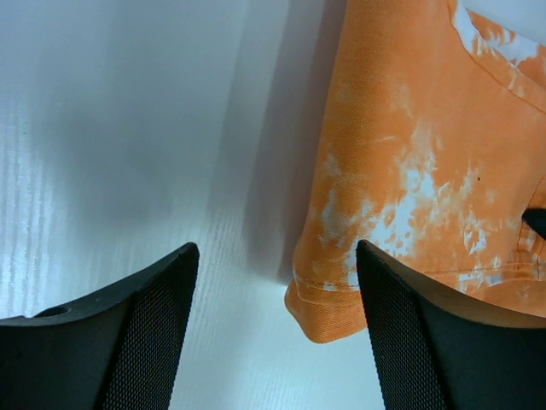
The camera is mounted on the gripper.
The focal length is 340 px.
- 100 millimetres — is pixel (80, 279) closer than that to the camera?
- no
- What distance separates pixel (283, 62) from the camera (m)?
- 0.173 metres
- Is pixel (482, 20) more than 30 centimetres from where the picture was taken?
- no
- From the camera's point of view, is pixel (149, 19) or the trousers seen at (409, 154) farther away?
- the trousers seen at (409, 154)
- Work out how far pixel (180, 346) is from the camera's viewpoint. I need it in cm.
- 12.4 centimetres
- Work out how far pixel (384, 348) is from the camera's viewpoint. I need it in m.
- 0.111 metres
